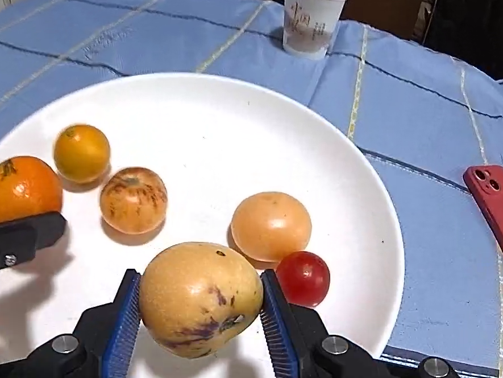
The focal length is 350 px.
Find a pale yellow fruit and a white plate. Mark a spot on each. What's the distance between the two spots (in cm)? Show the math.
Pale yellow fruit: pixel (200, 294), depth ≈ 10.3 cm
White plate: pixel (220, 142), depth ≈ 25.6 cm
Gap in the image plane ≈ 6.8 cm
Depth gap = 25.6 − 10.3 = 15.3 cm
Total distance = √(gap in the image plane² + depth gap²) = √(6.8² + 15.3²) = 16.7 cm
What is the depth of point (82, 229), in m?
0.20
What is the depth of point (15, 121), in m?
0.28
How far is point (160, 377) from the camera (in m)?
0.15
